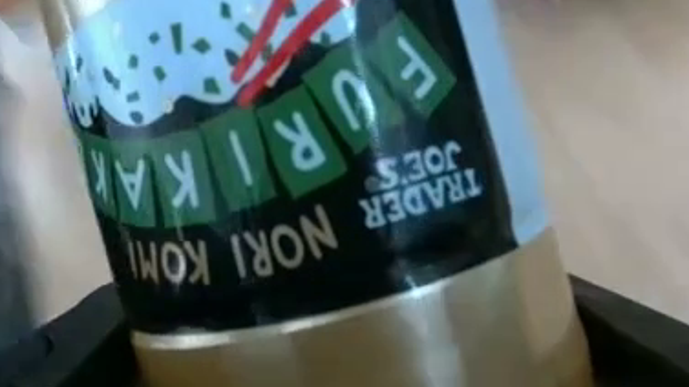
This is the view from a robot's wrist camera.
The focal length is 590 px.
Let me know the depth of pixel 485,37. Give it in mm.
Close to 66 millimetres.
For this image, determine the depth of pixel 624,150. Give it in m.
Looks like 0.236 metres.
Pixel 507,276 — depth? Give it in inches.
It's 2.5 inches away.
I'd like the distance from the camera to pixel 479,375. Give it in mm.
Its depth is about 63 millimetres.
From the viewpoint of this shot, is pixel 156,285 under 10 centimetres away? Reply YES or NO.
YES
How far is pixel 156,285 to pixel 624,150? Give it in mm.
216 millimetres or so.
